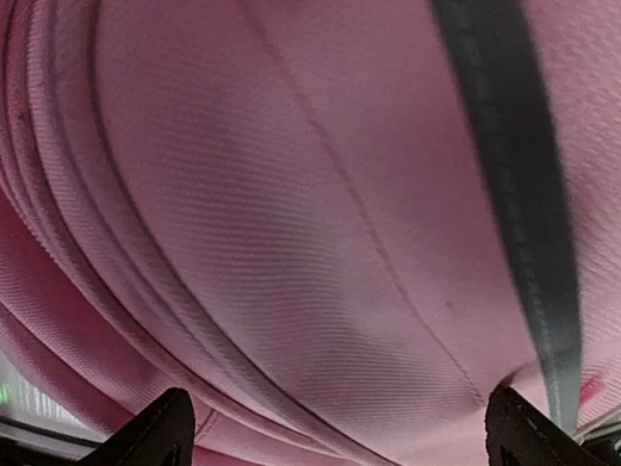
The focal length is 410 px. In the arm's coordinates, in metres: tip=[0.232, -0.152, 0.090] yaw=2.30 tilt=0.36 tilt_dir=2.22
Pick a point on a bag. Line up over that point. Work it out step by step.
Bag: at (242, 203)
Spot straight below the gripper: (336, 387)
Gap right in the image ≈ -0.015 m
Gap up in the image ≈ 0.057 m
Image right, in the arm's axes = (cos(yaw), sin(yaw)) = (cos(2.30), sin(2.30)) = (-0.666, 0.746)
Image up, in the arm's axes = (-sin(yaw), cos(yaw)) = (-0.746, -0.666)
Move = gap right · image right + gap up · image up = -0.015 · (-0.666, 0.746) + 0.057 · (-0.746, -0.666) = (-0.033, -0.049) m
Goal = tip + move = (0.232, -0.152) + (-0.033, -0.049) = (0.199, -0.201) m
Length of the move = √((-0.033)² + (-0.049)²) = 0.059 m
Lined up already (within 0.02 m)? 0.059 ≥ 0.02, so no
